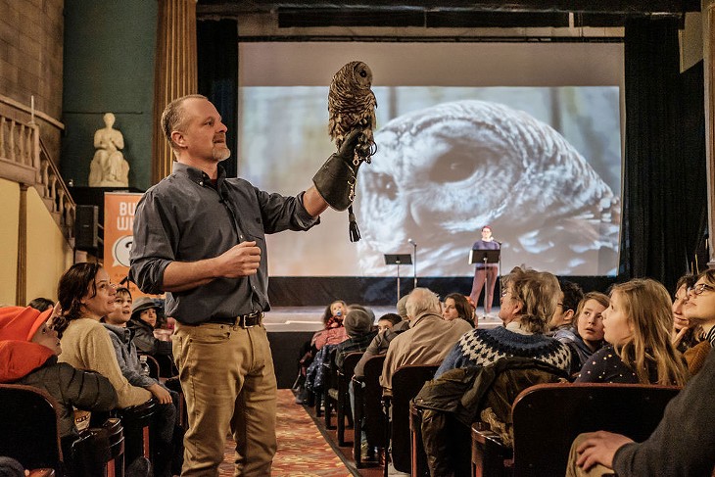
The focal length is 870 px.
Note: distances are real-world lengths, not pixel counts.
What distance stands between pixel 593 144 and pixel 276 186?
15.8 feet

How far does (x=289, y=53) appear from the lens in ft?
43.0

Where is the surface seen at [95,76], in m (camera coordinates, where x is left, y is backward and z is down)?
(3.77, -12.49, -2.33)

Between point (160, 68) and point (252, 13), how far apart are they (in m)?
2.51

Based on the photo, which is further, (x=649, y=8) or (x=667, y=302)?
(x=649, y=8)

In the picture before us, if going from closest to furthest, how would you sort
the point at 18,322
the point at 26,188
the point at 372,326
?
the point at 18,322 → the point at 372,326 → the point at 26,188

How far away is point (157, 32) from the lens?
39.2 ft

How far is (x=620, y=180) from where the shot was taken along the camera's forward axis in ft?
43.1

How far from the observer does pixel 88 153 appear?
12492 millimetres

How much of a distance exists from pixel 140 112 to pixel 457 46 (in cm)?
485

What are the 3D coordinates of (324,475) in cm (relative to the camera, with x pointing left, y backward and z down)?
(18, -483, 132)

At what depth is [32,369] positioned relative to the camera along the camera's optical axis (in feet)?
8.57

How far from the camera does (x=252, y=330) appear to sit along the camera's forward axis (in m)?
2.30

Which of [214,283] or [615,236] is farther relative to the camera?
[615,236]

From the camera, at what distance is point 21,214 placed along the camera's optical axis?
9742 millimetres

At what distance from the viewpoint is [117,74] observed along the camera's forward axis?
12422 mm

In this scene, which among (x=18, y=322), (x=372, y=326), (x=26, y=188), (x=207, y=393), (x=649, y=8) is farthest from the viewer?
(x=649, y=8)

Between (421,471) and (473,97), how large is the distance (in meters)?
10.2

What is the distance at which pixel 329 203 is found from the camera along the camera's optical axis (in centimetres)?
235

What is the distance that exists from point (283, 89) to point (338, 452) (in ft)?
26.9

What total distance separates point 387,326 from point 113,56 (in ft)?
25.1

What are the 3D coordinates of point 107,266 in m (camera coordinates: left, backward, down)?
(2.75, -9.55, 0.31)

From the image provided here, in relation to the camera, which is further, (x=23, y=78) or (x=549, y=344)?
(x=23, y=78)
